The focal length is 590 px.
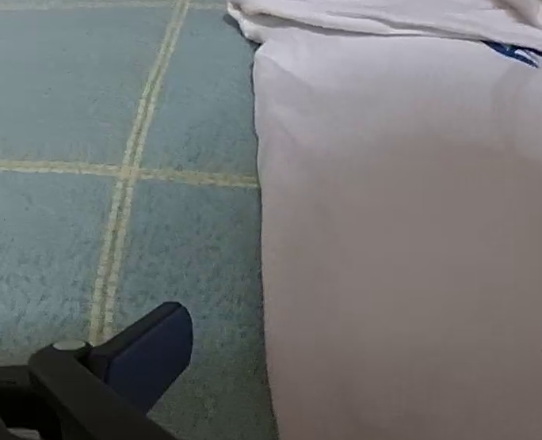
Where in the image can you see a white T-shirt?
[418,208]

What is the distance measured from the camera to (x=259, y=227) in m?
0.21

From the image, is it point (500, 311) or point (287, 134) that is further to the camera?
point (287, 134)

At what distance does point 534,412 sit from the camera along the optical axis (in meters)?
0.16

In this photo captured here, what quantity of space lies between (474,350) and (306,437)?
6.2 centimetres

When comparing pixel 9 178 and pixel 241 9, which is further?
pixel 241 9

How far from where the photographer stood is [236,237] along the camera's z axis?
0.21 metres

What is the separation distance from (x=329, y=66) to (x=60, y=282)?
169mm

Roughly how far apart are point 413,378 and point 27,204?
14.9 centimetres

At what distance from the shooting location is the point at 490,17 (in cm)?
33.6

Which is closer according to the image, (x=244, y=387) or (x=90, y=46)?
(x=244, y=387)

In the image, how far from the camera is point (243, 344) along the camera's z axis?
177mm

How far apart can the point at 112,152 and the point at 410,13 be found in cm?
19.4

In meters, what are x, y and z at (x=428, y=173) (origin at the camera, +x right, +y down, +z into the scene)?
(0.064, -0.019, 0.235)

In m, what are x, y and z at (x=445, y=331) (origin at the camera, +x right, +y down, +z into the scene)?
(0.055, 0.037, 0.182)

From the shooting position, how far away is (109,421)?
0.08 metres

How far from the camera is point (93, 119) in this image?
0.814 ft

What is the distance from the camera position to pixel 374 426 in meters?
0.16
